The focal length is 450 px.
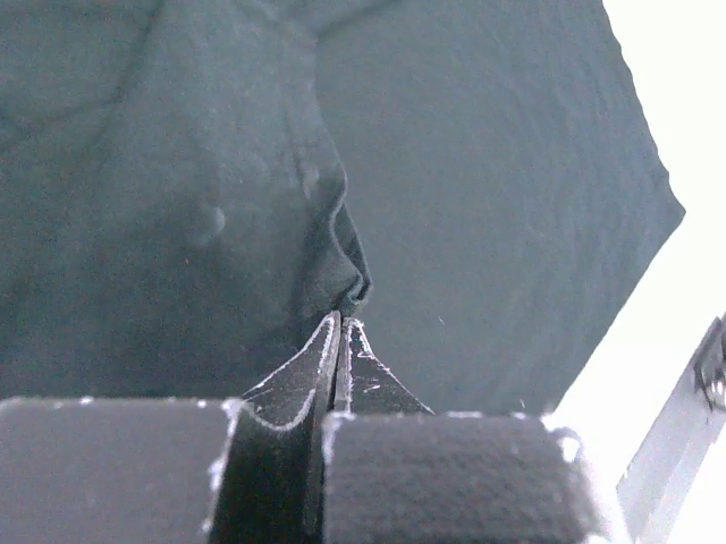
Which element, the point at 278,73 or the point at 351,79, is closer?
the point at 278,73

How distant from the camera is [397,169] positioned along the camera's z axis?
308mm

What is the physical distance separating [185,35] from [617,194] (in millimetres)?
450

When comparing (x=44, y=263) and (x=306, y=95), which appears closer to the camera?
(x=44, y=263)

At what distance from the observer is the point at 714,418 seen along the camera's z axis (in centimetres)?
58.5

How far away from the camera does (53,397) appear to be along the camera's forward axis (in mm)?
194

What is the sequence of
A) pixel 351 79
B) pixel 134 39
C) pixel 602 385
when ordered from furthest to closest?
pixel 602 385 > pixel 351 79 > pixel 134 39

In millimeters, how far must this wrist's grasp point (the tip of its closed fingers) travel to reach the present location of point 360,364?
49

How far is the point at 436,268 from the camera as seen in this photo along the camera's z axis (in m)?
0.323

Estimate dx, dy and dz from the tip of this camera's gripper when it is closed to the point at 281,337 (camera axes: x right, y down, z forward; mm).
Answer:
(-38, 17, 97)

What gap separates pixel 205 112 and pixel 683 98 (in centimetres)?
64.9

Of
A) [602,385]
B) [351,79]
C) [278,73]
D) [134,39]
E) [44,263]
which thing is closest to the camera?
[44,263]

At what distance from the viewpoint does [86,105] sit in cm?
20.4

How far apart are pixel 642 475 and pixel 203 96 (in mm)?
549

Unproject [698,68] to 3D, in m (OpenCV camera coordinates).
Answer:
(0.481, -0.295, 0.628)

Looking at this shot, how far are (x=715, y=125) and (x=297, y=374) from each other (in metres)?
0.813

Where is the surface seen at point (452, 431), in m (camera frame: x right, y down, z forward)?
(0.007, 0.012, 0.033)

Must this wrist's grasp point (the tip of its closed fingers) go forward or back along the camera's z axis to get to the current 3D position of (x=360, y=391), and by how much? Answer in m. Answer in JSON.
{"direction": "back", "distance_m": 0.064}

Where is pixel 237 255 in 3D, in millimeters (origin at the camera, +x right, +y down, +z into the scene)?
(-66, -10, 237)

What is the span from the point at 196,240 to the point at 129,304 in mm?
44

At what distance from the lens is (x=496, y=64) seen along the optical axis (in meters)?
0.376

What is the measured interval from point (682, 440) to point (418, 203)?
0.476m

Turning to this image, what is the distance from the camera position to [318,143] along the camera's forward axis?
0.271 metres

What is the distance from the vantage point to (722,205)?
65.1 centimetres

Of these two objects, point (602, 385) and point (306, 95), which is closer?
point (306, 95)

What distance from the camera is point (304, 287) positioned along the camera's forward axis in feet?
0.836

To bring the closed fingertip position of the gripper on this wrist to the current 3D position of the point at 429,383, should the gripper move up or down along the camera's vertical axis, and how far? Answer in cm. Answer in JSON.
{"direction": "down", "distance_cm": 5.9}
